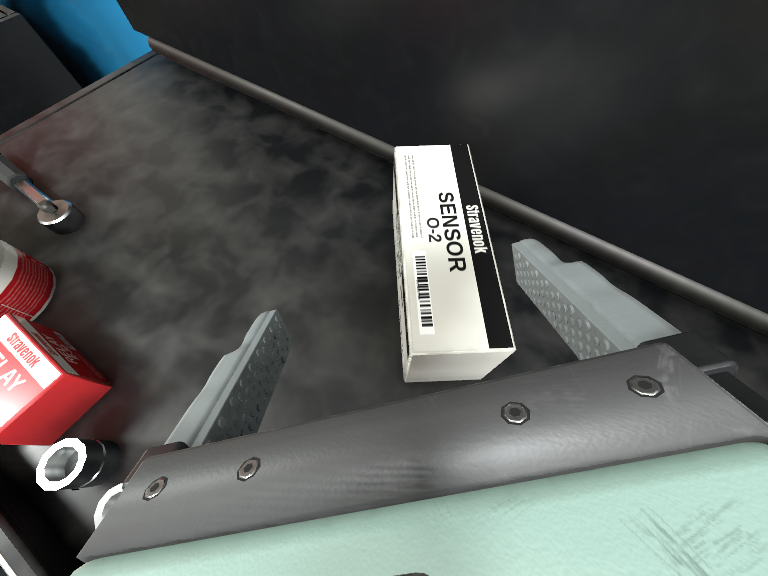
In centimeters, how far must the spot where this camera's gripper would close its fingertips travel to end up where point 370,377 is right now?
16.3

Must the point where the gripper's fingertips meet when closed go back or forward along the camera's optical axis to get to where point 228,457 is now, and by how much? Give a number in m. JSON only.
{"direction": "back", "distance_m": 0.087}

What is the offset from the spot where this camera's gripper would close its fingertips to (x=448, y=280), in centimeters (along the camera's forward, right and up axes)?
(8.5, 4.2, 0.9)

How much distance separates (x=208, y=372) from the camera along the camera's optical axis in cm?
29.8

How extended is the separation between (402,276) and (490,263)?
0.067 metres

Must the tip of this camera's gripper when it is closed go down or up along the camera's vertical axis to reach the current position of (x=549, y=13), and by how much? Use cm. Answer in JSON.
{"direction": "up", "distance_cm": 18.6}

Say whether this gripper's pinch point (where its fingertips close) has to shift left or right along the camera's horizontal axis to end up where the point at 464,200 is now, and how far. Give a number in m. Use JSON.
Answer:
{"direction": "right", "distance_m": 0.063}

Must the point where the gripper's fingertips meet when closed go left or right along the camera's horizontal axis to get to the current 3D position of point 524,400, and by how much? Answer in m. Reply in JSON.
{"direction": "right", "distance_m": 0.020}

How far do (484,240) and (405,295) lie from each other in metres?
0.077

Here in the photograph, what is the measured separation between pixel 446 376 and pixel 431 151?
0.203 m

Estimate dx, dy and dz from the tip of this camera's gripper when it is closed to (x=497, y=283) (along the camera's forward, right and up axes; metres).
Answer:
(0.083, 0.078, 0.007)

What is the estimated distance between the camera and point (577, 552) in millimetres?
37

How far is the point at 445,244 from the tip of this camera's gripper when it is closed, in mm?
114

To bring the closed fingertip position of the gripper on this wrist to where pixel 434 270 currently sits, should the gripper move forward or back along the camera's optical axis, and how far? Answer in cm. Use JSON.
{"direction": "forward", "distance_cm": 8.9}

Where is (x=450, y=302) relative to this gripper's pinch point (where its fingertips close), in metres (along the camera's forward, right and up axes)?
(0.076, 0.042, -0.007)

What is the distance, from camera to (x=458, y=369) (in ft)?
0.834

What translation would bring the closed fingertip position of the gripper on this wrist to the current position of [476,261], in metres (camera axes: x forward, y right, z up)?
(0.092, 0.065, 0.024)

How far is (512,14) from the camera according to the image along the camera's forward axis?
0.228 meters

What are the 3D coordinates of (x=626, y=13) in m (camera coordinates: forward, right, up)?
(0.196, 0.146, 0.166)

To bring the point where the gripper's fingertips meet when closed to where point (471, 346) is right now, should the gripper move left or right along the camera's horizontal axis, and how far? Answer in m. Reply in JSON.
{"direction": "right", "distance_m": 0.053}
